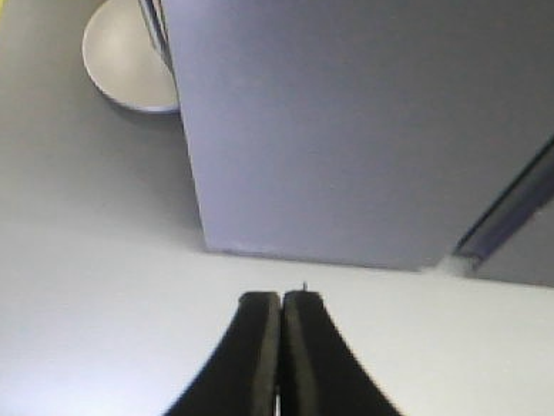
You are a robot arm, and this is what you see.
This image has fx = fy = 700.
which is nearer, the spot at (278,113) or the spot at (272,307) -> the spot at (272,307)
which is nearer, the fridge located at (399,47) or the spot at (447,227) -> the fridge located at (399,47)
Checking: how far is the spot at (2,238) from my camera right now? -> 1158 millimetres
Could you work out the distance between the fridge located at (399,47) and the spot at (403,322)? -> 651 millimetres
